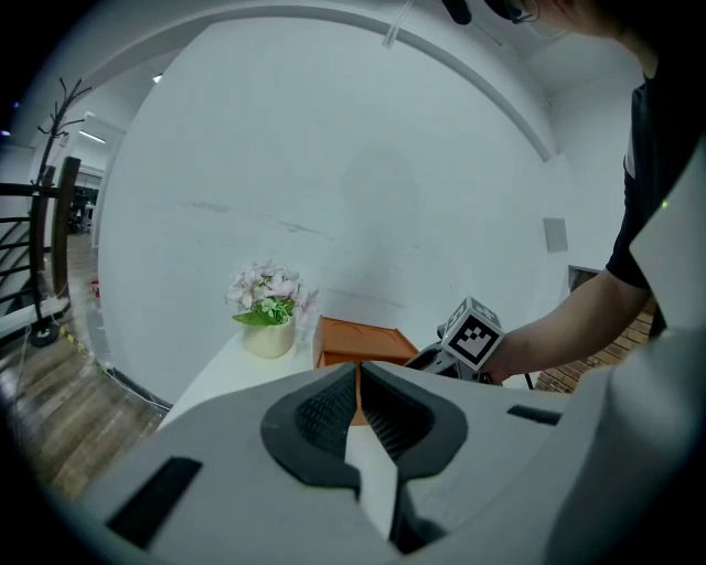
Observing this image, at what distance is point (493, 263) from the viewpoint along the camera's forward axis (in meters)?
0.621

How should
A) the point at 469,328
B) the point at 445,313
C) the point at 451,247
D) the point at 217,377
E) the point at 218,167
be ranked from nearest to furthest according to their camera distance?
the point at 469,328
the point at 217,377
the point at 218,167
the point at 451,247
the point at 445,313

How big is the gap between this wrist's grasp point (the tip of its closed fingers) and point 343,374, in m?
0.026

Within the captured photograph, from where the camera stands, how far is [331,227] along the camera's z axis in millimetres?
474

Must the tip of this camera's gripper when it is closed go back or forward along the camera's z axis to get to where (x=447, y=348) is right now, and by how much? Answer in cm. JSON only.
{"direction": "forward", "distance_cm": 9.3}

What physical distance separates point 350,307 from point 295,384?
0.459m

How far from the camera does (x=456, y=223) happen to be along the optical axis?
549 mm

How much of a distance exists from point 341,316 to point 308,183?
1.373ft

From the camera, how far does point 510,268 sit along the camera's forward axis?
65.4 cm

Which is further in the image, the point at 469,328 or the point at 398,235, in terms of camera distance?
the point at 398,235

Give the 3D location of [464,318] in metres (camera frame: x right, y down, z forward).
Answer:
(0.147, 0.049, 0.196)

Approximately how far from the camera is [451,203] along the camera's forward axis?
0.531 m

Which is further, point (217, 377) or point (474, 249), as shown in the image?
point (474, 249)

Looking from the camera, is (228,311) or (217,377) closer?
(217,377)

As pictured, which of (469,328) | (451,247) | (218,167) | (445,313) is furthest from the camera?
(445,313)

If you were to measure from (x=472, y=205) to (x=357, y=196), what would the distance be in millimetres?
470

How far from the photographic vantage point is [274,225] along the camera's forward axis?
441mm

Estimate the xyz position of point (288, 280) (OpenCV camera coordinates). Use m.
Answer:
(-0.145, -0.002, 0.352)

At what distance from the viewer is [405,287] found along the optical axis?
55.5 cm

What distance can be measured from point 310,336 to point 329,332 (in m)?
0.115

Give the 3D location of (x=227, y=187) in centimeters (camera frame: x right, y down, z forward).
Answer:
(-38.1, -28.6, 39.0)

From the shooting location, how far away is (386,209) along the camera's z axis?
0.493 m

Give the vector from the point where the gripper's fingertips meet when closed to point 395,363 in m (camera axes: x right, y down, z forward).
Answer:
(0.088, 0.138, 0.251)

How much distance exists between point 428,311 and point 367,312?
0.783 feet

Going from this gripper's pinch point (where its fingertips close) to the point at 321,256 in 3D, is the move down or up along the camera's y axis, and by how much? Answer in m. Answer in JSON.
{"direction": "up", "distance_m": 0.128}

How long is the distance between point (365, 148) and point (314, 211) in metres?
0.263

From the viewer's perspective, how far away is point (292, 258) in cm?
46.9
